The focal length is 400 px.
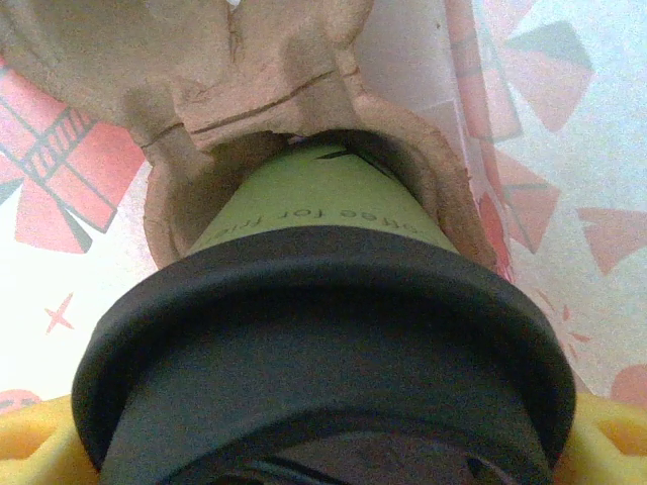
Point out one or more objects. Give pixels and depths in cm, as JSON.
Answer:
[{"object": "black lid", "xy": [324, 323], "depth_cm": 6.1}, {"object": "cardboard holder", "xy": [254, 70], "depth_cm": 12.0}, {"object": "coffee cup", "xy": [324, 207], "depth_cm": 8.2}]

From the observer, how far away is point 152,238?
0.457 ft

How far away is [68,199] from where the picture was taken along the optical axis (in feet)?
0.545

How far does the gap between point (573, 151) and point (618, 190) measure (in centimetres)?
2.4

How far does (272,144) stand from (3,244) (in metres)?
0.143

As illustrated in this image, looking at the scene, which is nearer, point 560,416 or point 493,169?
point 560,416

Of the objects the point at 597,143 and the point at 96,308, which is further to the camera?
the point at 96,308

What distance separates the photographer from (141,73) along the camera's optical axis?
132 mm

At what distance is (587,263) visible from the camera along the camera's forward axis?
0.162 m

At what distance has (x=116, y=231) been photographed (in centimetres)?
17.4

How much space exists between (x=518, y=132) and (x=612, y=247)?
63 mm

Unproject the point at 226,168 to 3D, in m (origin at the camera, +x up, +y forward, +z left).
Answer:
(0.027, 0.135, 0.033)

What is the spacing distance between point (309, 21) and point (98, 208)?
0.119 metres

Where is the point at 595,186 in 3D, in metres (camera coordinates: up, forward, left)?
(0.023, 0.147, -0.102)

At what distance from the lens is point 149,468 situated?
56 mm

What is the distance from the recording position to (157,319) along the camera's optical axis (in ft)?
0.215

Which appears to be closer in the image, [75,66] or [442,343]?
[442,343]

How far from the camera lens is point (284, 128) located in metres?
0.120
